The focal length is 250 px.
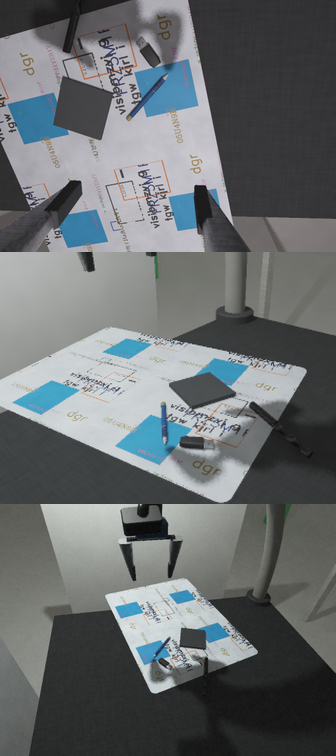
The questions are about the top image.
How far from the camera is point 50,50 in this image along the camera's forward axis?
362 mm

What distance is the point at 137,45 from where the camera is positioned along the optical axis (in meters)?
0.34

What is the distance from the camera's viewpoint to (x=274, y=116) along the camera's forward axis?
36.6cm

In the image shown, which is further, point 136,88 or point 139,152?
point 139,152

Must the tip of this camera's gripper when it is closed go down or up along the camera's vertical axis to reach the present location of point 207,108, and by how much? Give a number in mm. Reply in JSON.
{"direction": "up", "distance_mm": 69}

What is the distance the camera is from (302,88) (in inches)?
13.84

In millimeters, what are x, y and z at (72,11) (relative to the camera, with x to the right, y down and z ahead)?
(-131, -157, 337)

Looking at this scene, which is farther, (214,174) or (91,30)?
(214,174)

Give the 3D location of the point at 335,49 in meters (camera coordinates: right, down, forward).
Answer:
(0.226, -0.103, 0.334)

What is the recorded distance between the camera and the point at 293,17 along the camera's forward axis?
0.33 metres

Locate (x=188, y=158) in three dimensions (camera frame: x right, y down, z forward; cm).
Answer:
(3.3, 5.2, 39.4)

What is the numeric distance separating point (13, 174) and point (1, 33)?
9.08 inches

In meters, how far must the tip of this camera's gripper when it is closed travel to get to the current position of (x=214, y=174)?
0.25

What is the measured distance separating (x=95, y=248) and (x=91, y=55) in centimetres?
34.6

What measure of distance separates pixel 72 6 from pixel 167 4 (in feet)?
0.43

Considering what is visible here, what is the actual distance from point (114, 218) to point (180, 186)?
0.13 m

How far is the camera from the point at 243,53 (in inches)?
13.54

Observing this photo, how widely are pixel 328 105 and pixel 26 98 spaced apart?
1.485ft

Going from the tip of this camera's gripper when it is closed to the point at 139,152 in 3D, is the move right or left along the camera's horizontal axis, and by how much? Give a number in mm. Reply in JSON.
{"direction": "left", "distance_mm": 26}

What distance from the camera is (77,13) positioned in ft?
1.11

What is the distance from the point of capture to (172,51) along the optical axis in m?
0.35

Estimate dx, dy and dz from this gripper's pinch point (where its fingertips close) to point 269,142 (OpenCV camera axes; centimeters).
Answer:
(17.5, -1.8, 21.1)

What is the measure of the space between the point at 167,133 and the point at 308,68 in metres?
0.22

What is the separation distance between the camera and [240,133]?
1.235 ft
